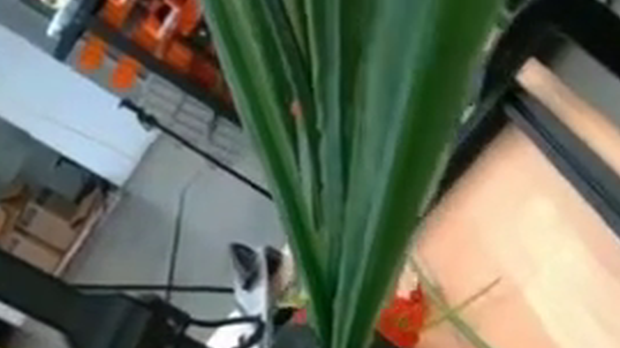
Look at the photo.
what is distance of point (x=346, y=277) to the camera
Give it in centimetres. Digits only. 9.0
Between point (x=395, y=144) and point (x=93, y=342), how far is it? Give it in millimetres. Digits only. 583
